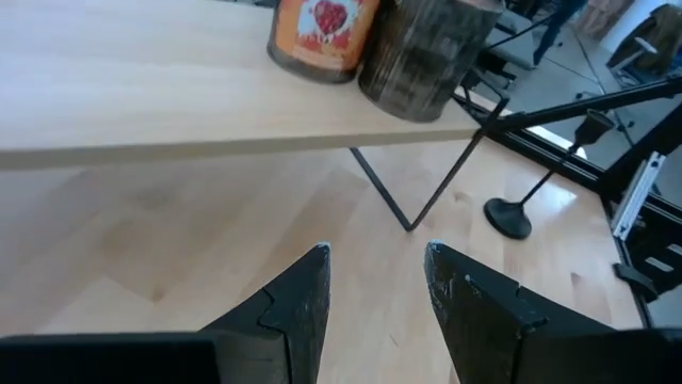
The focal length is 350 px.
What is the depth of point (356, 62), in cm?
26.9
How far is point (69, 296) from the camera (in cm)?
24.0
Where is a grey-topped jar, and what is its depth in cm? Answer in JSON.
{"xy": [434, 31], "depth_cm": 22.1}
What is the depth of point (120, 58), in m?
0.206
